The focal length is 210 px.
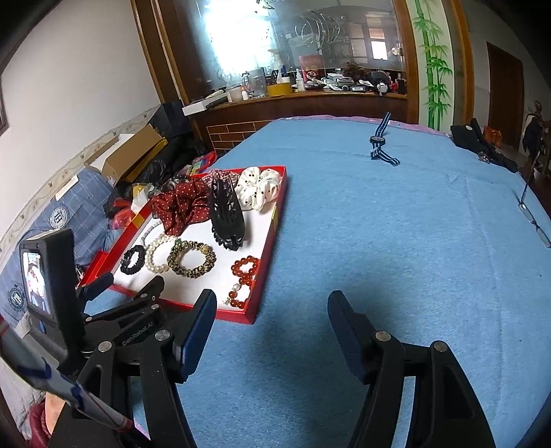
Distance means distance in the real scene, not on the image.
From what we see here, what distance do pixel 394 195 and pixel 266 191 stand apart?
0.201m

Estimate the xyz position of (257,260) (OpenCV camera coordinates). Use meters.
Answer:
(-0.017, 0.026, 0.245)

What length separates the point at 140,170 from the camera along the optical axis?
3.005 ft

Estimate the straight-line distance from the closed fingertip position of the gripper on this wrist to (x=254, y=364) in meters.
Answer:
0.088

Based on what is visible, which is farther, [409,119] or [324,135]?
[409,119]

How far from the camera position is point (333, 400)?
5.08 inches

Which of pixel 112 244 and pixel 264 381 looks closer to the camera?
pixel 264 381

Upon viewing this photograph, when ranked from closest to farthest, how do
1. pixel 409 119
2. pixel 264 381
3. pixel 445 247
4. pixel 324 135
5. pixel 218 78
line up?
pixel 264 381, pixel 445 247, pixel 324 135, pixel 409 119, pixel 218 78

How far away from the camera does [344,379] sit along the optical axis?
5.53 inches

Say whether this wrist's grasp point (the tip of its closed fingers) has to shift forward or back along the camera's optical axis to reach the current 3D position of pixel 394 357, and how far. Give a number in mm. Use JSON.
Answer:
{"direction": "back", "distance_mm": 70}

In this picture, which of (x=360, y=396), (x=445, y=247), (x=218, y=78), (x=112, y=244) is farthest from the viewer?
(x=218, y=78)

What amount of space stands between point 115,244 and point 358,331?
372mm

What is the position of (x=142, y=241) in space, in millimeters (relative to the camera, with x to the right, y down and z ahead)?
(-223, 6, 316)

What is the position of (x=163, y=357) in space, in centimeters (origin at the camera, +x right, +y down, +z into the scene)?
(-3.9, 4.3, 6.1)

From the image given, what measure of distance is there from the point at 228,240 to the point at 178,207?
0.383 feet

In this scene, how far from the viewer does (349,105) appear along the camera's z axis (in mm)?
676

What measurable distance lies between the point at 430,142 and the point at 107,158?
1264 mm

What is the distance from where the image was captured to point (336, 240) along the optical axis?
0.252 meters

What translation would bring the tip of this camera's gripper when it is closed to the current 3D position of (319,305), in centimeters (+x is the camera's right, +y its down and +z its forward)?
(4.5, 3.0, 6.8)

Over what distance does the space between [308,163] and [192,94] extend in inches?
45.45

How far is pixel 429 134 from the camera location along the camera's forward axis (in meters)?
0.461

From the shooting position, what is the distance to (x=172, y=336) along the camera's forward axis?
0.233ft

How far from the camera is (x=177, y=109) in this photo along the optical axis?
1106 mm

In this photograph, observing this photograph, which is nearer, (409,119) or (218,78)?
(409,119)

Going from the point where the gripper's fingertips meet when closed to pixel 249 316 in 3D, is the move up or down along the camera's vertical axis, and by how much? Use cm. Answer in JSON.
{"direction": "down", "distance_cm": 3.6}

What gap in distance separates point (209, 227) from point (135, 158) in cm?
90.0

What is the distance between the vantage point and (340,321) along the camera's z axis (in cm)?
9.1
